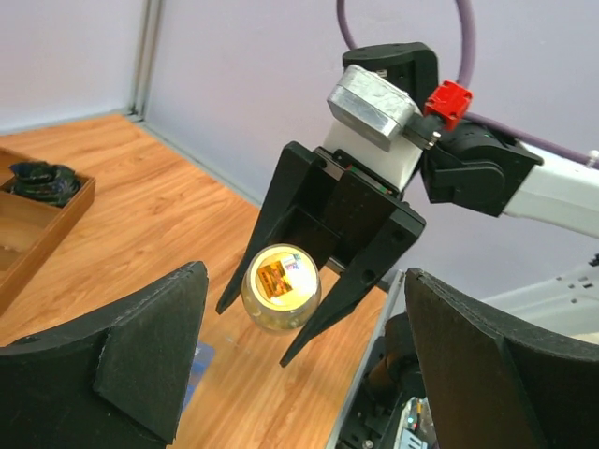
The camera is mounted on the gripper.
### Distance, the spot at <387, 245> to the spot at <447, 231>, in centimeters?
54.8cm

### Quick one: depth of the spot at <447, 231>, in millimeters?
719mm

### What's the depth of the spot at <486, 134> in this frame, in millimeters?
293mm

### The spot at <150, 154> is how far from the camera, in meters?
0.745m

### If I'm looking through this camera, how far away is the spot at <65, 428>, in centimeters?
6.7cm

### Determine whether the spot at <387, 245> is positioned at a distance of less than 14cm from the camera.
no

